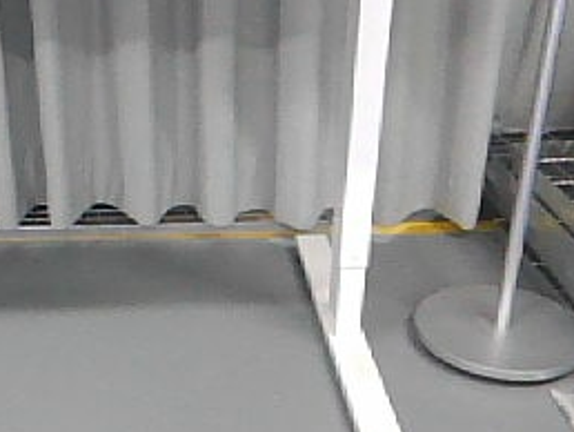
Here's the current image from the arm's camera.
[INFO] distance from camera to the spot at pixel (330, 179): 2.23 m
[INFO] distance from camera to the spot at pixel (268, 301): 2.00 m
[INFO] distance from camera to the spot at pixel (167, 348): 1.85 m
